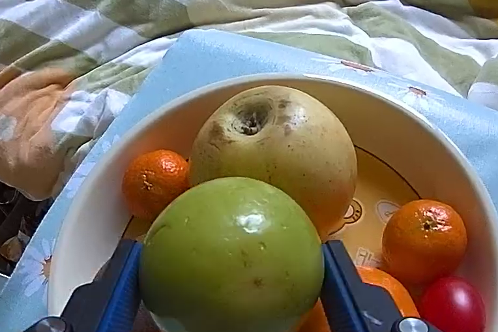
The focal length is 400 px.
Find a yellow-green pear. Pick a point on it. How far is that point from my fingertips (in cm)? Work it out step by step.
Where the fingertips would meet: pixel (231, 260), depth ≈ 12.9 cm
Yellow-green pear: pixel (279, 134), depth ≈ 14.3 cm
Ahead = object depth - fingertip depth = 14.3 - 12.9 = 1.4 cm
Right of the fingertips ≈ 1.7 cm
Down from the fingertips ≈ -4.2 cm
Straight-line distance = √(ahead² + right² + down²) = √(1.4² + 1.7² + (-4.2)²) = 4.7 cm
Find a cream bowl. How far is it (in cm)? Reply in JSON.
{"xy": [482, 200], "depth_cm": 14.5}
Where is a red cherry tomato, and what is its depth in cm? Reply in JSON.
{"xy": [455, 308], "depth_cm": 12.3}
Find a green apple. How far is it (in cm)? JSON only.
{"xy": [231, 269], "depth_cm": 9.4}
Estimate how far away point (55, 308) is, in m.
0.156
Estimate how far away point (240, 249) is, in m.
0.096
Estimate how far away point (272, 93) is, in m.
0.160
